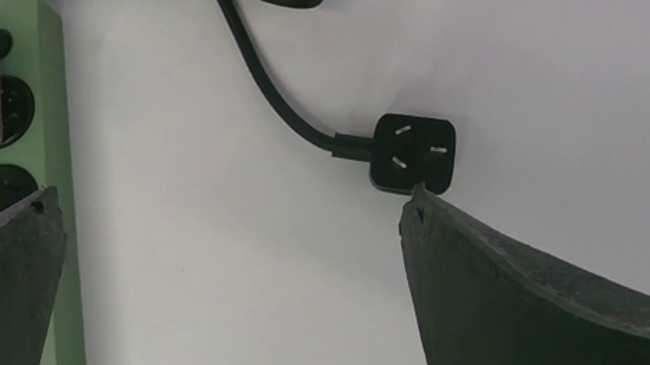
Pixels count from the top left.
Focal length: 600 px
Suppose someone exchanges the positions of the plug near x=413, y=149 and the green power strip; where would the plug sit relative to the green power strip in the photo, left or right?
left

Taking the top-left corner as the origin, which would have the maximum y pixel coordinate, the plug or the green power strip?
the plug

If the plug were spun around to face directly toward the green power strip, which side of the picture would it be facing, right or left?
left

